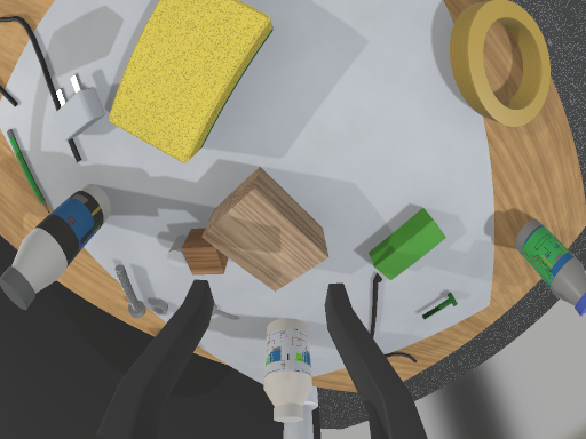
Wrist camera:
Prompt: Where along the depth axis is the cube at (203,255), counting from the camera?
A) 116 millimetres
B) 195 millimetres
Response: B) 195 millimetres

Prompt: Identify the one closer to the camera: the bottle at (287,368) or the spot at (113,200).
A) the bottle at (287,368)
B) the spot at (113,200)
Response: B) the spot at (113,200)

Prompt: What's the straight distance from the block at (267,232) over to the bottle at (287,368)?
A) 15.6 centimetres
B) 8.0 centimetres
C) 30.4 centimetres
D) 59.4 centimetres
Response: A) 15.6 centimetres

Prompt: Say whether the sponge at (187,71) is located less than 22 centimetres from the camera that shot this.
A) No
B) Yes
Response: B) Yes

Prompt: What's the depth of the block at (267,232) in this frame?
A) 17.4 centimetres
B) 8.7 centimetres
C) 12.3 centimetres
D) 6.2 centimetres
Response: A) 17.4 centimetres

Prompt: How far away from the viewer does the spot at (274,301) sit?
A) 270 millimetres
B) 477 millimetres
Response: A) 270 millimetres

